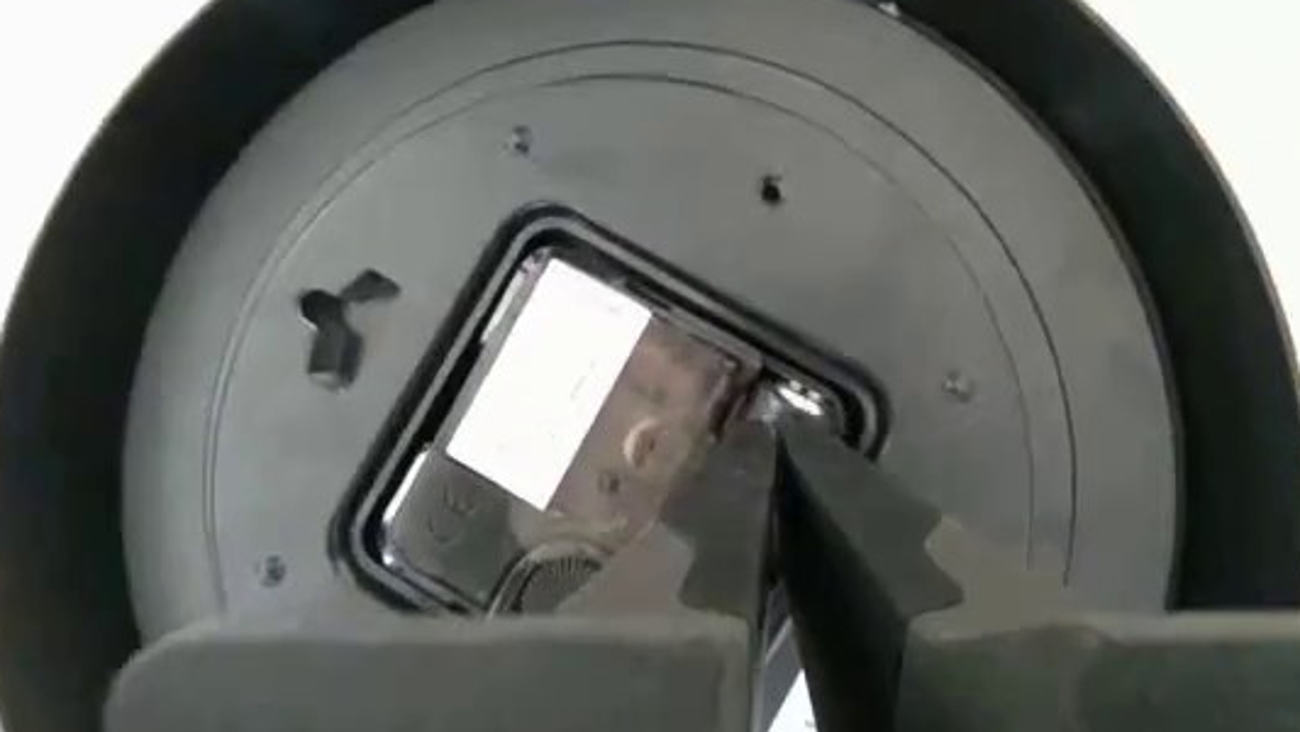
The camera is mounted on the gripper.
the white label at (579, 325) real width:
1.9 cm
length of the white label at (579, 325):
3.5 cm
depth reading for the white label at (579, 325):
12.6 cm
